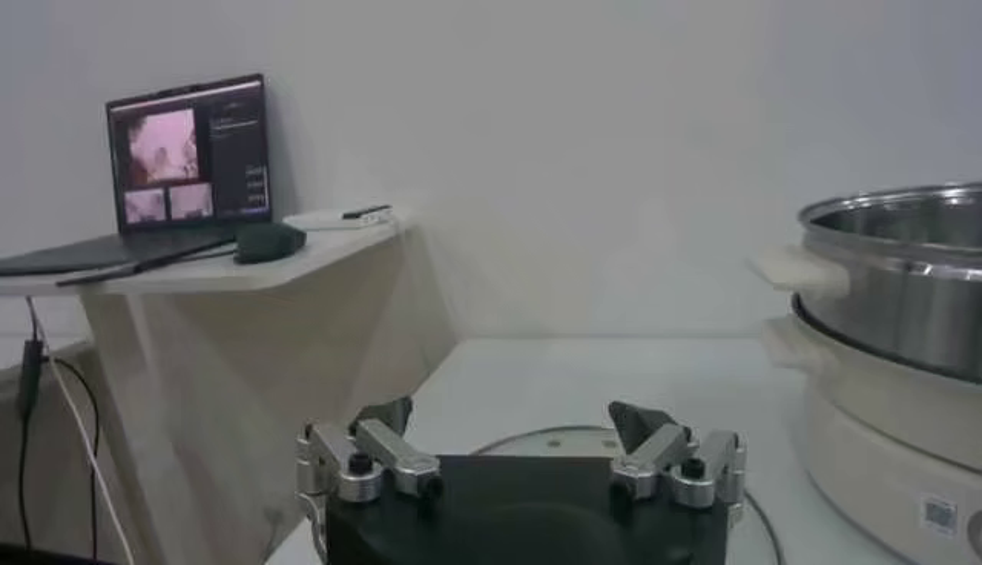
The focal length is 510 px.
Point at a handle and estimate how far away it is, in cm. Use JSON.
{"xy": [795, 270], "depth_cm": 35.7}
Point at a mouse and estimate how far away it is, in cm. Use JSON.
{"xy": [267, 241], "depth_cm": 57.3}
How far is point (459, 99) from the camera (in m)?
0.755
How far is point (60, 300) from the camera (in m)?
1.164
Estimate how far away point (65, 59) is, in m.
0.948
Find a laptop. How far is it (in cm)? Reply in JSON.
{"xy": [186, 132], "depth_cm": 88.5}
